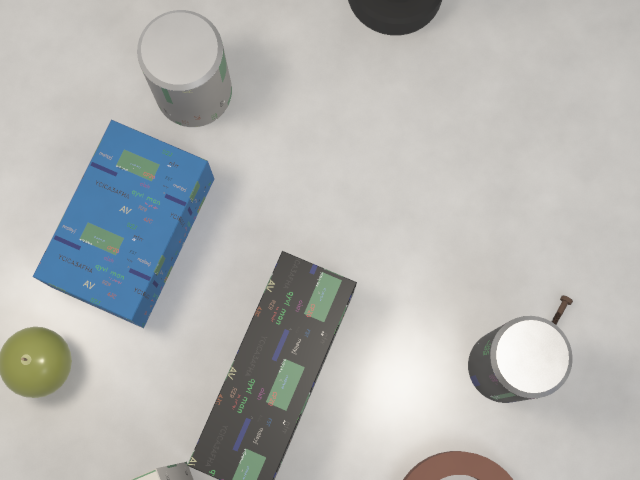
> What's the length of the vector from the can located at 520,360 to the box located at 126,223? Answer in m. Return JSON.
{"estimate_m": 0.355}
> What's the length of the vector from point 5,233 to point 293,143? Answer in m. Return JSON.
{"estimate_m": 0.284}
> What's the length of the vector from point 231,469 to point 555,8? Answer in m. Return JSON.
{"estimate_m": 0.543}
